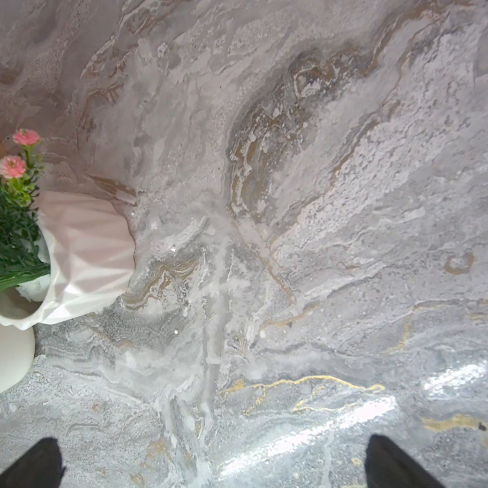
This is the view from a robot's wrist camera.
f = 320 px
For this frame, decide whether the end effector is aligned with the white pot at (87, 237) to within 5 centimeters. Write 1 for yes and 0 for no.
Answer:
0
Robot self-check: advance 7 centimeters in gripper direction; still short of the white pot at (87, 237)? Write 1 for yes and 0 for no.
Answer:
1
